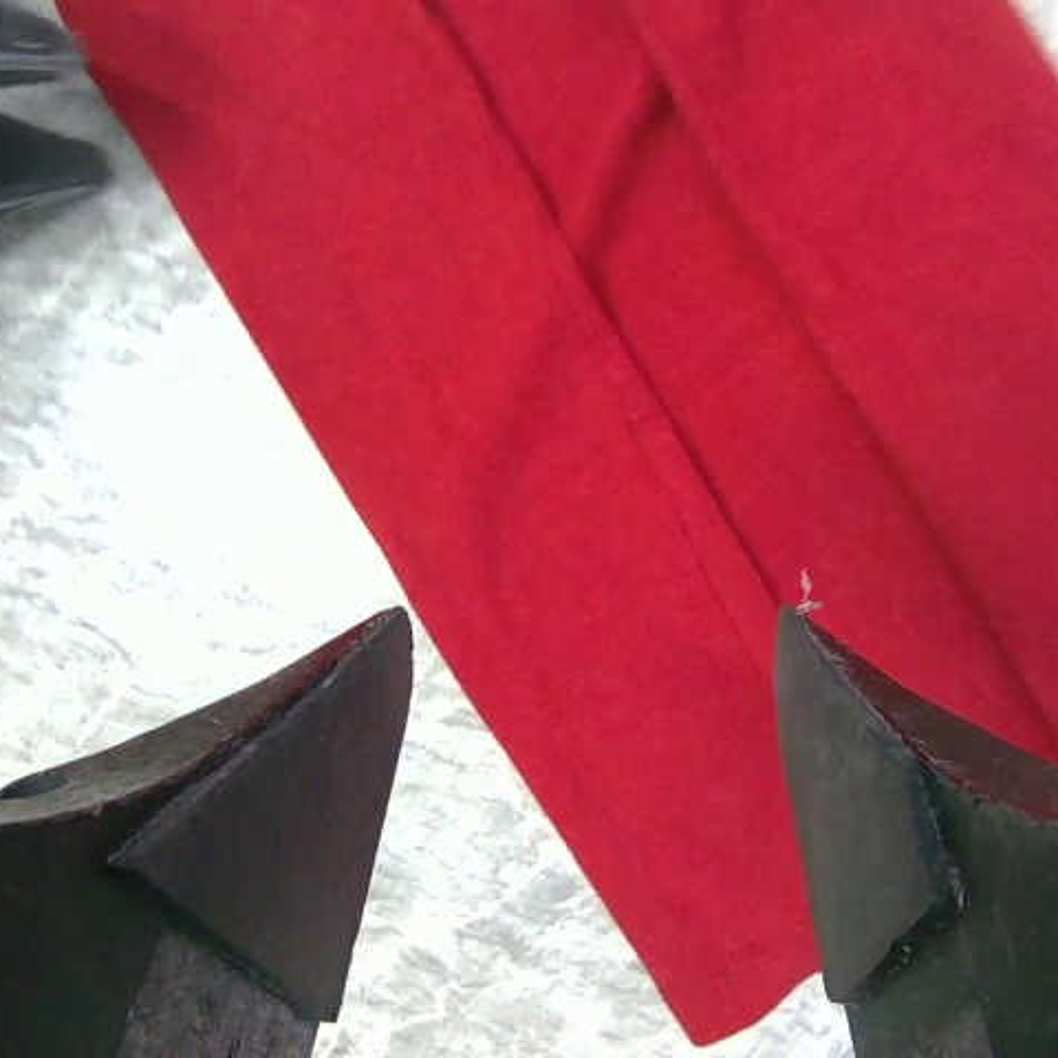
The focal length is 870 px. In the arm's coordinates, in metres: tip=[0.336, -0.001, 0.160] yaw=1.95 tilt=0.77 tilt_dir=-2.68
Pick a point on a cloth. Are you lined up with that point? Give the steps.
Cloth: pixel (673, 314)
Spot straight below the gripper: (641, 532)
Error right in the picture ≈ 0.010 m
Error up in the picture ≈ 0.071 m
Picture right, in the arm's axes = (cos(yaw), sin(yaw)) = (cos(1.95), sin(1.95)) = (-0.370, 0.929)
Picture up, in the arm's axes = (-sin(yaw), cos(yaw)) = (-0.929, -0.370)
Move = error right · picture right + error up · picture up = 0.010 · (-0.370, 0.929) + 0.071 · (-0.929, -0.370) = (-0.070, -0.017) m
New position = tip + move = (0.336, -0.001) + (-0.070, -0.017) = (0.266, -0.018) m
Length of the move = √((-0.070)² + (-0.017)²) = 0.072 m
Lined up (within 0.02 m)? 0.072 ≥ 0.02, so no
